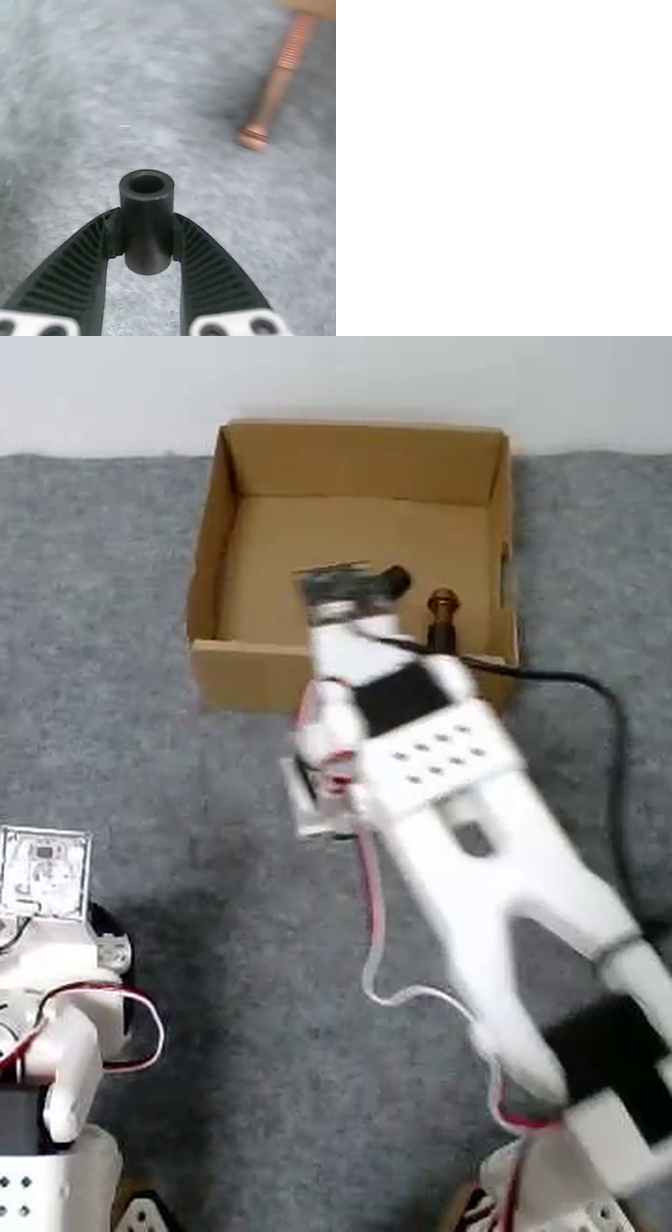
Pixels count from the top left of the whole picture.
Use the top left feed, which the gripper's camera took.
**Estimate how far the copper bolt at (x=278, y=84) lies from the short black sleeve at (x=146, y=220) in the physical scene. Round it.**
About 11 centimetres.

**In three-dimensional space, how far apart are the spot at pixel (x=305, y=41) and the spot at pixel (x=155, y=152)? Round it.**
About 10 centimetres.

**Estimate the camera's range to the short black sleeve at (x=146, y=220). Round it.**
About 11 centimetres.

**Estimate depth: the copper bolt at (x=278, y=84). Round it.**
About 17 centimetres.

